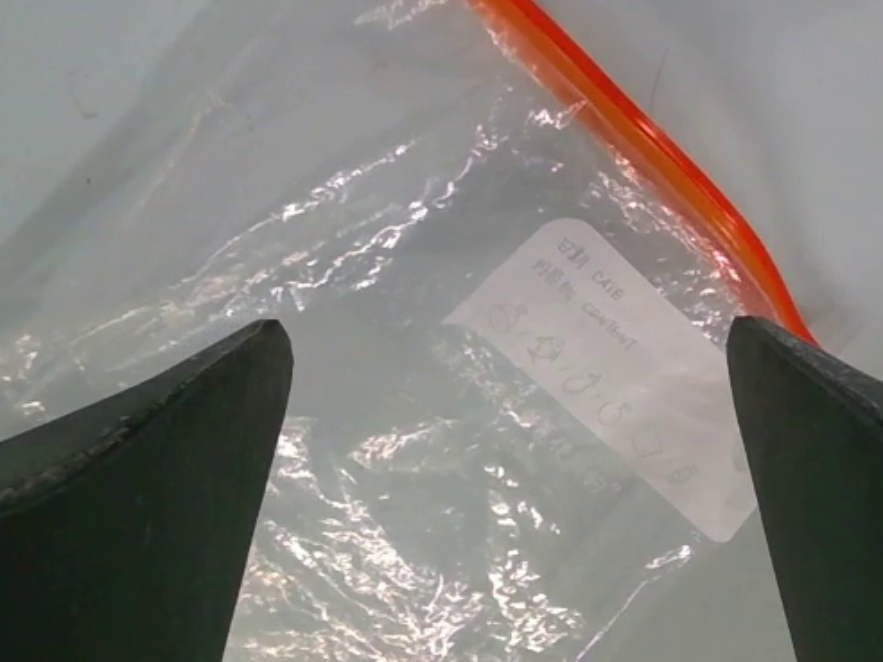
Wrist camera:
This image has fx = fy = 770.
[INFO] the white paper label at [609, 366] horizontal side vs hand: Right.
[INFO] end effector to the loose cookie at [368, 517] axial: Not in frame.
